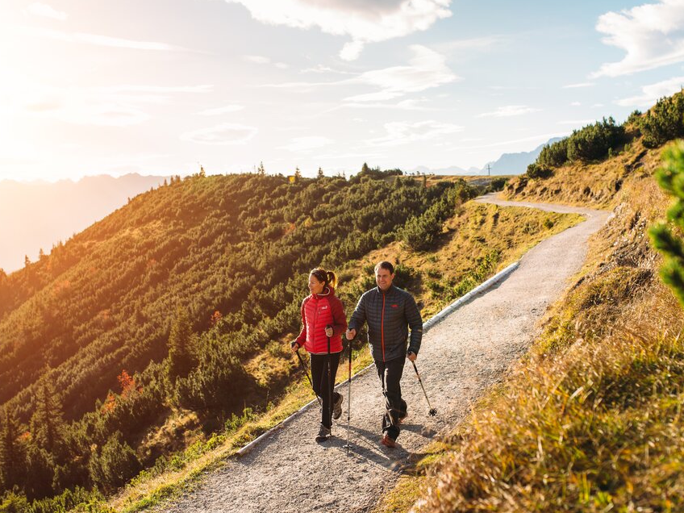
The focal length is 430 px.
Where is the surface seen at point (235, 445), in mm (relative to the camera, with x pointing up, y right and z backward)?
(-3316, -1862, -7494)

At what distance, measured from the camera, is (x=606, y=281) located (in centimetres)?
789

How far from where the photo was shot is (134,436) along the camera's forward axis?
21.7m

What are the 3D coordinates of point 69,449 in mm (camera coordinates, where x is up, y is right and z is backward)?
(-11839, -16696, -26034)

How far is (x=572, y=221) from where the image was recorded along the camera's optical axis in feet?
60.0

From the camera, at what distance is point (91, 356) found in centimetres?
4721

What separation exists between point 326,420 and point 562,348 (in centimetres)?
362

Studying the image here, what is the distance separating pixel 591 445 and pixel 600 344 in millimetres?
1736

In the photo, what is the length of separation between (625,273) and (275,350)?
1589cm

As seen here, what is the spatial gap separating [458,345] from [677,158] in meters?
7.13

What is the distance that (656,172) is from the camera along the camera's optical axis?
9.05ft

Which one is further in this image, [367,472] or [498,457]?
[367,472]

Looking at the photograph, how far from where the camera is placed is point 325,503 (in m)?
5.13

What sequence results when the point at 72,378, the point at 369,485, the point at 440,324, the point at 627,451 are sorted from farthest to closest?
1. the point at 72,378
2. the point at 440,324
3. the point at 369,485
4. the point at 627,451

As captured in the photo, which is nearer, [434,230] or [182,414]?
[182,414]

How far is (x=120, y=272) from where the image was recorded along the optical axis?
62.6 metres

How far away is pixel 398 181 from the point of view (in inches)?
2264

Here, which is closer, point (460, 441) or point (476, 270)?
point (460, 441)

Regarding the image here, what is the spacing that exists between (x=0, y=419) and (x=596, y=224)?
56.8 m

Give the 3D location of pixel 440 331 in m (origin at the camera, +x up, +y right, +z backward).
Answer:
(-1.90, 2.52, -10.98)

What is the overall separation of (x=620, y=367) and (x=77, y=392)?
160 feet

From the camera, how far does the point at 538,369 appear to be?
14.6 ft

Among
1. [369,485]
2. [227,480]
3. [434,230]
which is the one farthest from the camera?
[434,230]
